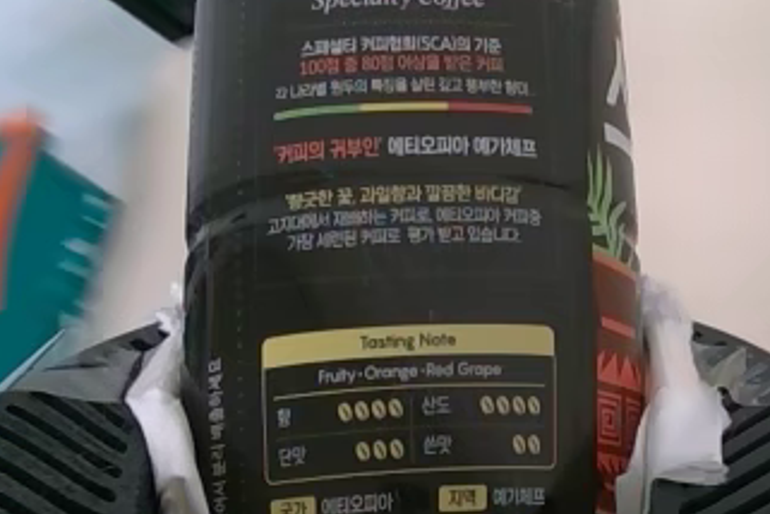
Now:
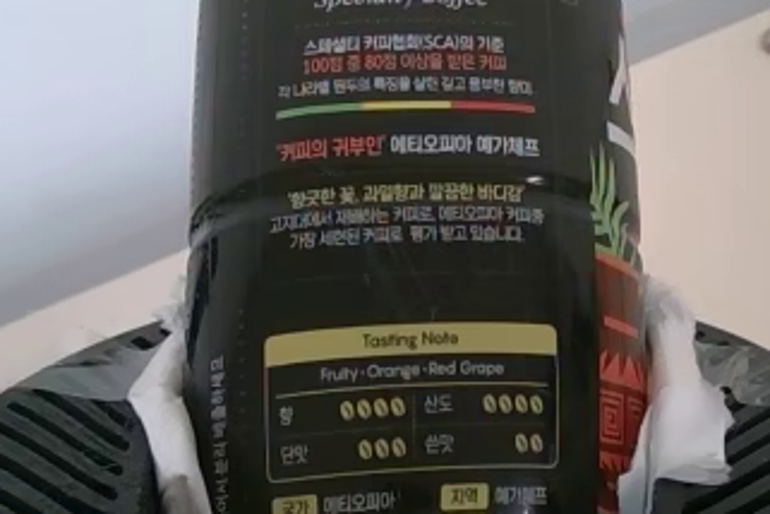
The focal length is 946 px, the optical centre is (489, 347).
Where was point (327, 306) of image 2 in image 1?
moved
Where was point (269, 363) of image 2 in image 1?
moved
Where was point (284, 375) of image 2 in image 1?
moved
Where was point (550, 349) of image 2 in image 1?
moved
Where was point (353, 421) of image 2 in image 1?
moved
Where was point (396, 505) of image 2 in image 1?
moved
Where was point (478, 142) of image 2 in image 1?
moved
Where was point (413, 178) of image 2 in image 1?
moved
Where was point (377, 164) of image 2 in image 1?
moved
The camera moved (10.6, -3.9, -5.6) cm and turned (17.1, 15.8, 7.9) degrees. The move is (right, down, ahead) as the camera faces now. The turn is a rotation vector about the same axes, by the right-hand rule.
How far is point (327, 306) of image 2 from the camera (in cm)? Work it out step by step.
Same point in image 1: it moved, so can't triangulate
Estimated depth ≈ 9.9 cm
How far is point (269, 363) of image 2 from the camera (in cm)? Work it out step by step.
Same point in image 1: it moved, so can't triangulate
Estimated depth ≈ 9.9 cm
